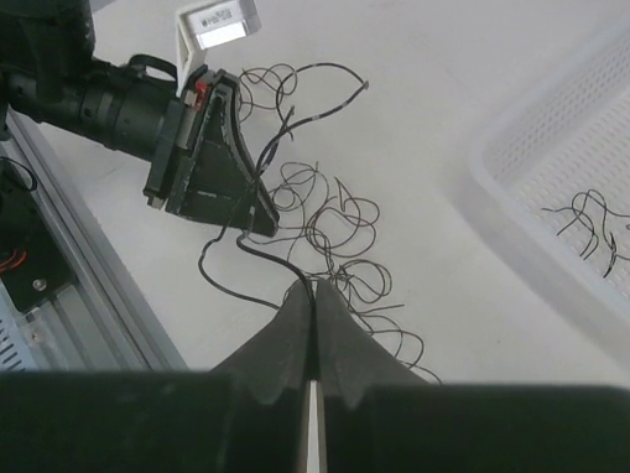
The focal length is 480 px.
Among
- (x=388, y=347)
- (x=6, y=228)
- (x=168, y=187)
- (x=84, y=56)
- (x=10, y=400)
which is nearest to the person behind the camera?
(x=10, y=400)

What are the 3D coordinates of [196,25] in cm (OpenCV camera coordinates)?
(-7.7, -13.7, 31.3)

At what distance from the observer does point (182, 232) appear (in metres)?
0.55

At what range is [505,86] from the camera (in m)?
0.58

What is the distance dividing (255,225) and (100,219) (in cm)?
27.0

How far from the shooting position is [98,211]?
56.6cm

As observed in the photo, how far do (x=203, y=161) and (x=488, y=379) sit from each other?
330 mm

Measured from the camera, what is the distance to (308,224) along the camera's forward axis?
534 mm

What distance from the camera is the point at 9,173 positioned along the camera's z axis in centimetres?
55.5

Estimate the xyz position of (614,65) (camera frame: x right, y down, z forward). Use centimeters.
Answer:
(31.8, -18.2, 51.0)

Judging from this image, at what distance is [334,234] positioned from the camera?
0.53 meters

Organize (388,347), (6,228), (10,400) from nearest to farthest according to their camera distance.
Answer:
1. (10,400)
2. (388,347)
3. (6,228)

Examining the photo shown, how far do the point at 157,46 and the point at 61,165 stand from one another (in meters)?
0.20

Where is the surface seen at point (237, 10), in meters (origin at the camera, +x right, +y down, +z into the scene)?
(-0.050, -0.146, 0.311)

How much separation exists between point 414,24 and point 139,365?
0.53 meters

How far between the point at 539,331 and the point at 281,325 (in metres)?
0.44

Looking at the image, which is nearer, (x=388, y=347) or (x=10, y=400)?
(x=10, y=400)

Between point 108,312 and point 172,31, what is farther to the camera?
point 172,31

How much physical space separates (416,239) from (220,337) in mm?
230

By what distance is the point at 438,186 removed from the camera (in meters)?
0.54

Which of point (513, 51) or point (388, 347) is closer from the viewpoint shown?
point (388, 347)

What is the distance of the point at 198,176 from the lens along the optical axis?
0.35m

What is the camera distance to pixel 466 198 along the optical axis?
1.737 feet
